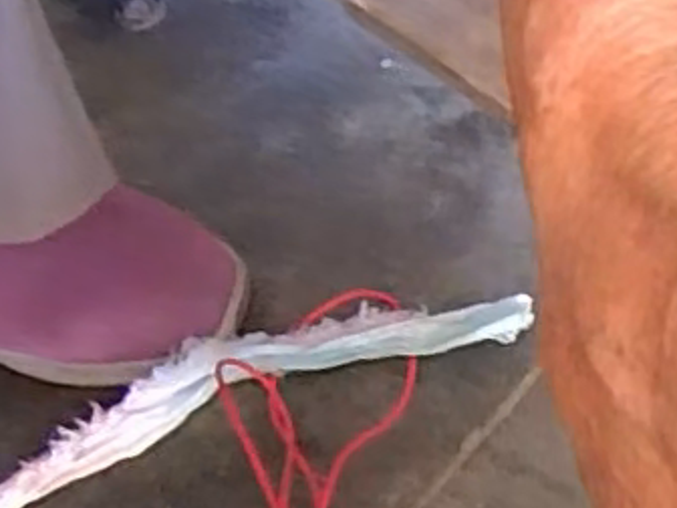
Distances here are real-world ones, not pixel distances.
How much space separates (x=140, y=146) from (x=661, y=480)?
531mm

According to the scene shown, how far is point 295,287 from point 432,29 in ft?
0.530

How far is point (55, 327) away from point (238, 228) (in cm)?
10.5

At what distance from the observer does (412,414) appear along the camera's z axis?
1.703ft

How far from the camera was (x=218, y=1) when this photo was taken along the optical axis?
67.5 cm

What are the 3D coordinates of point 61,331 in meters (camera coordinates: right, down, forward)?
(-0.113, 0.035, 0.527)

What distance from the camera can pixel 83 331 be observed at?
53.0 centimetres

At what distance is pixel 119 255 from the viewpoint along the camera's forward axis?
546 millimetres

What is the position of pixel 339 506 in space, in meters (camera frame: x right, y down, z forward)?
(0.001, 0.110, 0.500)

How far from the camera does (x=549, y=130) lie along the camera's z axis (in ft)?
0.487

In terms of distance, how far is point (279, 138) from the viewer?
0.619 m

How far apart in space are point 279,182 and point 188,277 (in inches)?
3.23

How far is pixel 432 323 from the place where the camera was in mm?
517

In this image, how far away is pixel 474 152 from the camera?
58.8 cm

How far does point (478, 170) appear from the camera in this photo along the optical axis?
58.1 cm

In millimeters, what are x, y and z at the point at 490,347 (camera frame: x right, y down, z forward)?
(70, 43, 519)
